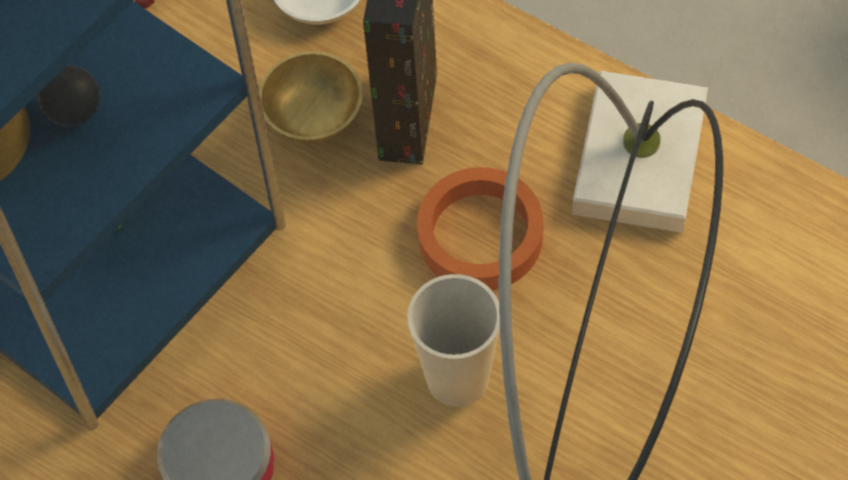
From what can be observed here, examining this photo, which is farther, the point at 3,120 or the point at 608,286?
the point at 608,286

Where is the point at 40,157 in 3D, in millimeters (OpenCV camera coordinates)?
(-269, -58, 1407)

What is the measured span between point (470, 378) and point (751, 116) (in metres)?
1.35

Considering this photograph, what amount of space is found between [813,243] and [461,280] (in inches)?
12.13

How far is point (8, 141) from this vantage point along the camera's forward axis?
1379 mm

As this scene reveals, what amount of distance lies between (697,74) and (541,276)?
1.25 metres

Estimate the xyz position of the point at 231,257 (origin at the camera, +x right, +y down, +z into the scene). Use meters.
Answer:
(-0.152, 0.014, 1.588)

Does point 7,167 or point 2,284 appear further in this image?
point 2,284

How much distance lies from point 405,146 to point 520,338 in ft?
0.61

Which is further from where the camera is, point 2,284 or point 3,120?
point 2,284

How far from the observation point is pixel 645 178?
1594mm

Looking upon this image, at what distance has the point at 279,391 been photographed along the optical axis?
5.075ft

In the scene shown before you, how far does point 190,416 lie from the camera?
150.2 centimetres

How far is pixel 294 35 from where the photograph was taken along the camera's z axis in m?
1.71

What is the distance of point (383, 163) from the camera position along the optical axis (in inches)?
64.61

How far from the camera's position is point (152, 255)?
62.68 inches

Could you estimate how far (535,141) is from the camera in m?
1.65
